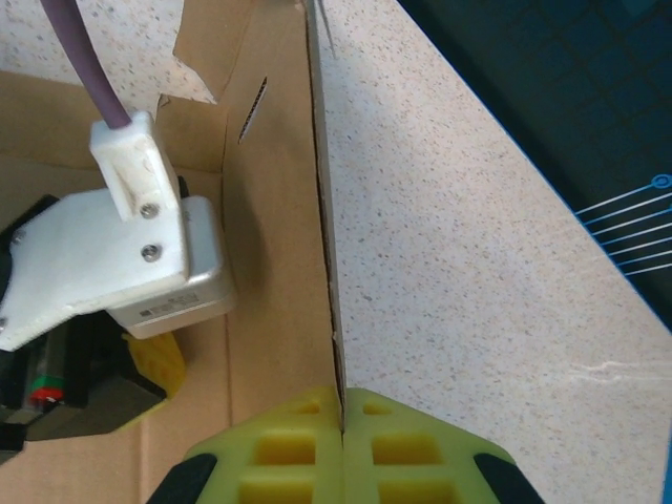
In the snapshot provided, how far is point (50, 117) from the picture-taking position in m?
0.220

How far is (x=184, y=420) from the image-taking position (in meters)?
0.228

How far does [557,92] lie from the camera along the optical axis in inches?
16.99

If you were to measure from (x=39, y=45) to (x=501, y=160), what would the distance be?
0.416 meters

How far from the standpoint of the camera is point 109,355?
164 millimetres

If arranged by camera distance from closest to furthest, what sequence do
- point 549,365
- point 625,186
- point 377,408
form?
point 377,408, point 549,365, point 625,186

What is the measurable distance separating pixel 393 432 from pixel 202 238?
100 mm

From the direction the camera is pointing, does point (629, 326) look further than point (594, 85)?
Yes

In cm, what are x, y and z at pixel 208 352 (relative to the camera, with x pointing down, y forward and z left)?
(5.7, 24.1, 7.6)

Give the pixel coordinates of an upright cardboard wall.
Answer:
(278, 263)

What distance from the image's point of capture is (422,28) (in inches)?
17.94

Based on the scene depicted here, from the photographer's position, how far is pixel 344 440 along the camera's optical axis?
6.7 centimetres

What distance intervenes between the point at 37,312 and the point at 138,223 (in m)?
0.042

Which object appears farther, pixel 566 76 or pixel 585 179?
pixel 585 179

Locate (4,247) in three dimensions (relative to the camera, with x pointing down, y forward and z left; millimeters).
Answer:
(-3, 154, 126)

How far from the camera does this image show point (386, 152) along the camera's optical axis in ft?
1.214

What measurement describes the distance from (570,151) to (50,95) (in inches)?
19.21

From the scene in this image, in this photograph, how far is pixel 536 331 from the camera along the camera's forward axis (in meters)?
0.403
